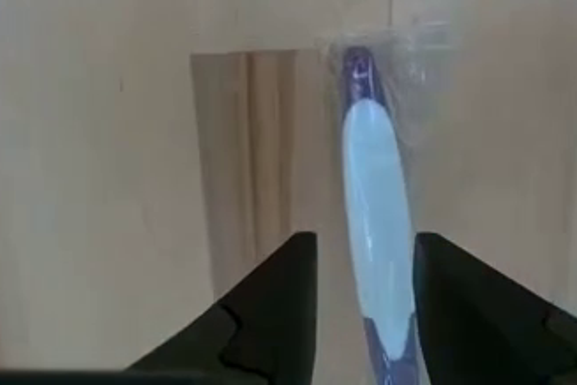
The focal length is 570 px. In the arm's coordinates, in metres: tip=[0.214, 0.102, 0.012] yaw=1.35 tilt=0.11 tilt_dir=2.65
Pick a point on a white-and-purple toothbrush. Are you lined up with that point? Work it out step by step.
White-and-purple toothbrush: at (362, 140)
Spot straight below the gripper: (358, 220)
Offset right in the picture: about 0.000 m
Offset up in the picture: about 0.017 m
Picture right, in the arm's axes = (cos(yaw), sin(yaw)) = (cos(1.35), sin(1.35)) = (0.219, 0.976)
Picture up, in the arm's axes = (-sin(yaw), cos(yaw)) = (-0.976, 0.219)
Move = offset right * picture right + offset up * picture up = 0.000 * (0.219, 0.976) + 0.017 * (-0.976, 0.219) = (-0.017, 0.004) m
New position = tip + move = (0.214, 0.102) + (-0.017, 0.004) = (0.197, 0.106) m
Length of the move = sqrt((-0.017)^2 + 0.004^2) = 0.017 m
Lined up (within 0.02 m)? 0.017 < 0.02, so yes
